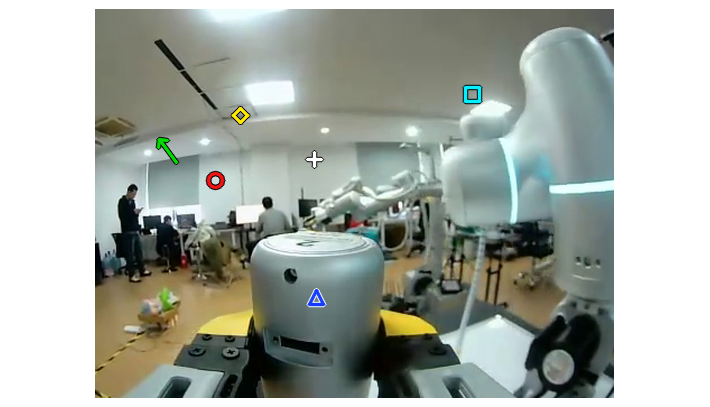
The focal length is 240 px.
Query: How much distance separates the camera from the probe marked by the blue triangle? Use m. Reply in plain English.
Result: Roughly 0.07 m.
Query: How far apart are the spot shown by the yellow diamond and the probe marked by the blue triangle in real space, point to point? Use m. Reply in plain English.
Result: Around 3.95 m.
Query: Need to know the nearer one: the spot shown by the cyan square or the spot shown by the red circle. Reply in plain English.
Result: The spot shown by the cyan square is in front.
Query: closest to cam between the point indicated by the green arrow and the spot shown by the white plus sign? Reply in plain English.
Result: That would be the point indicated by the green arrow.
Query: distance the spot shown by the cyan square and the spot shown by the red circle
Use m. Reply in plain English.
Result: About 4.99 m apart.
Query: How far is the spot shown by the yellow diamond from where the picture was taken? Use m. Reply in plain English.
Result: Roughly 3.28 m from the viewpoint.
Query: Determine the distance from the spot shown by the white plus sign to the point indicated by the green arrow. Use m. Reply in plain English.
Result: I'd say 3.15 m.
